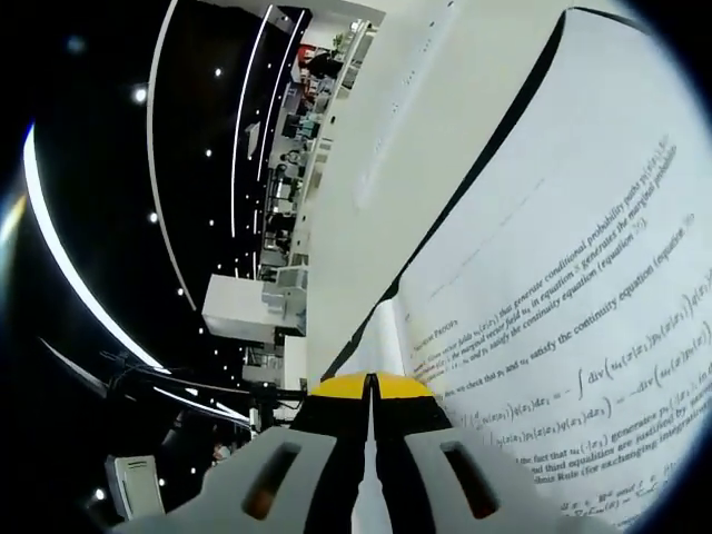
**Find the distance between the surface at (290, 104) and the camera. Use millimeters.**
~3543 millimeters

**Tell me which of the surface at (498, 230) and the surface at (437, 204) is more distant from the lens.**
the surface at (437, 204)

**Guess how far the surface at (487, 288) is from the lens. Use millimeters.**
~70 millimeters

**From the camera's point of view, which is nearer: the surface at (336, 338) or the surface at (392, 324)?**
the surface at (392, 324)

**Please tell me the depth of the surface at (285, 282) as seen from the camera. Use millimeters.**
~3199 millimeters

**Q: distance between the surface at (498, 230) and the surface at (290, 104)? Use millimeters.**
~4990 millimeters

